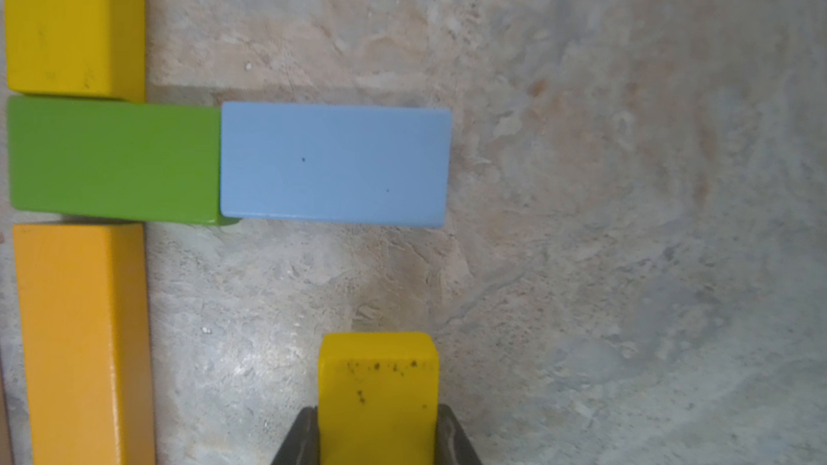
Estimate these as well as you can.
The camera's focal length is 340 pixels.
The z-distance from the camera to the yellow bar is 8cm.
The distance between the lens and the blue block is 9cm.
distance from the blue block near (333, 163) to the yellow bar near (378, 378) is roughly 5cm
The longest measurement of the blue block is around 6cm.
